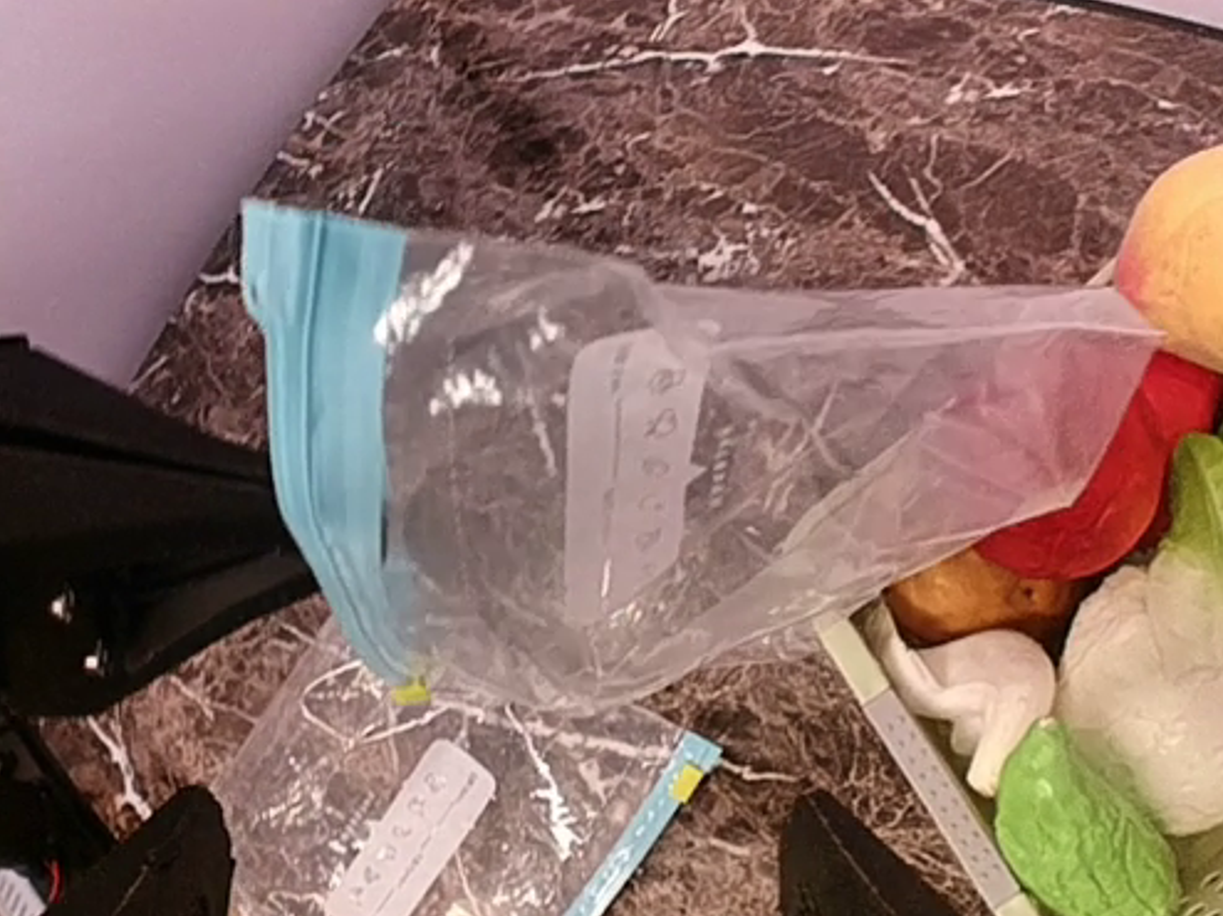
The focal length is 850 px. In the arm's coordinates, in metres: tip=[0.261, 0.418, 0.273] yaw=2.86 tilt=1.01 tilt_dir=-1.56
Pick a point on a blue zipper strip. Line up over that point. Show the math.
Blue zipper strip: at (691, 756)
Where the gripper would land: (779, 821)
Offset right in the picture: about -0.031 m
Offset up in the picture: about 0.029 m
Picture right, in the arm's axes = (cos(yaw), sin(yaw)) = (cos(2.86), sin(2.86)) = (-0.961, 0.278)
Picture up, in the arm's axes = (-sin(yaw), cos(yaw)) = (-0.278, -0.961)
Move = offset right * picture right + offset up * picture up = -0.031 * (-0.961, 0.278) + 0.029 * (-0.278, -0.961) = (0.022, -0.036) m
New position = tip + move = (0.261, 0.418) + (0.022, -0.036) = (0.283, 0.382) m
Distance to move = sqrt(0.022^2 + (-0.036)^2) = 0.042 m
Lined up before moving (within 0.02 m)? 0.042 >= 0.02, so no
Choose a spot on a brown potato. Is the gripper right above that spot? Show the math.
Brown potato: at (966, 595)
Where the gripper would land: (779, 821)
Offset right in the picture: about 0.081 m
Offset up in the picture: about 0.068 m
Picture right, in the arm's axes = (cos(yaw), sin(yaw)) = (cos(2.86), sin(2.86)) = (-0.961, 0.278)
Picture up, in the arm's axes = (-sin(yaw), cos(yaw)) = (-0.278, -0.961)
Move = offset right * picture right + offset up * picture up = 0.081 * (-0.961, 0.278) + 0.068 * (-0.278, -0.961) = (-0.097, -0.043) m
New position = tip + move = (0.261, 0.418) + (-0.097, -0.043) = (0.164, 0.375) m
Distance to move = sqrt((-0.097)^2 + (-0.043)^2) = 0.106 m
Lined up (within 0.02 m)? 0.106 >= 0.02, so no
